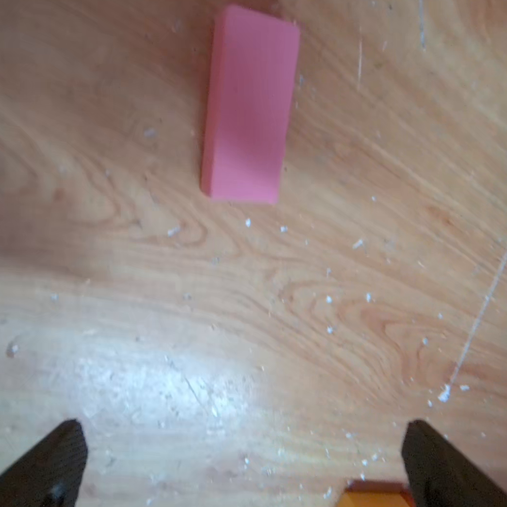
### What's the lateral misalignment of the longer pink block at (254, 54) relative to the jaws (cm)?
right 0.4 centimetres

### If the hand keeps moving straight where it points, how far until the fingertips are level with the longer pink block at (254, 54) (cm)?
~6.9 centimetres

